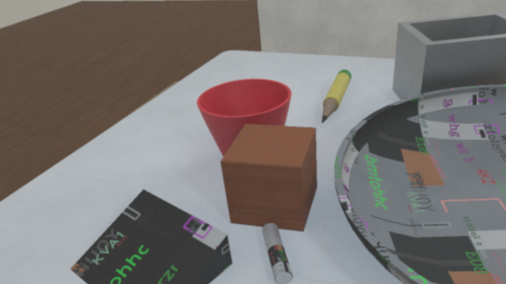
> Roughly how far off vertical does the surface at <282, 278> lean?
0 degrees
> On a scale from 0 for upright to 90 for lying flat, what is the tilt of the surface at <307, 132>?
90 degrees
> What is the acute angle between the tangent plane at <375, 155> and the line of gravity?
60 degrees
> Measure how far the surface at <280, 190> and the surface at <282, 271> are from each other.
52 millimetres
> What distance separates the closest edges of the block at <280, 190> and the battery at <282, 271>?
4 millimetres
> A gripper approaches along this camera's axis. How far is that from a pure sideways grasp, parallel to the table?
29 degrees
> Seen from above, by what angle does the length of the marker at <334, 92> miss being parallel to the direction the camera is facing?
23 degrees
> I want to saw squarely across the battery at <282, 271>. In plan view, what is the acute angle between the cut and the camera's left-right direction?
5 degrees
